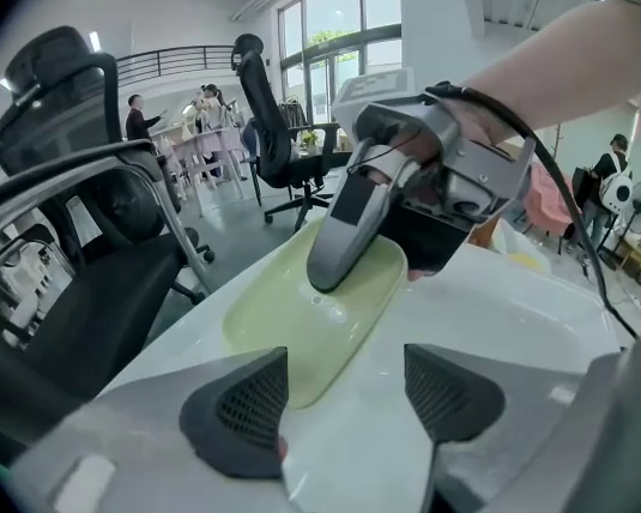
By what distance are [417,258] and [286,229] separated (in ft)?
3.681

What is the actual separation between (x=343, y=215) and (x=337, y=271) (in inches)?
1.45

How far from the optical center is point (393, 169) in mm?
108

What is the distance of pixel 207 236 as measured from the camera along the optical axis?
48.86 inches

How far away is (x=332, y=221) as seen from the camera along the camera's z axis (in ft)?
0.382

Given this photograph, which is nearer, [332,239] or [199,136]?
[332,239]

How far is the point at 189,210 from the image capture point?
179.3cm

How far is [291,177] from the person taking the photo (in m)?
0.930

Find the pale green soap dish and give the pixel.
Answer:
(304,325)

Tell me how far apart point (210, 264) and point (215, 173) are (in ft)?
9.271

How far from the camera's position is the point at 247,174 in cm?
271.7

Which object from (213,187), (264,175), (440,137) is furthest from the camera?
(213,187)

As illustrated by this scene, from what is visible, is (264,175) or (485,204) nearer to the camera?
(485,204)

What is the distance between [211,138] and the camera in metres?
1.409

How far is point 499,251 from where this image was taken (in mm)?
698

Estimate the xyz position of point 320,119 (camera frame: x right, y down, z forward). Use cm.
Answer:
(-6.6, -329.9, 372.7)

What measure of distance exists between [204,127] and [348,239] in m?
3.491

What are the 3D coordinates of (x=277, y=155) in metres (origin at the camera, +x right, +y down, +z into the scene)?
(-0.222, -0.502, 0.826)
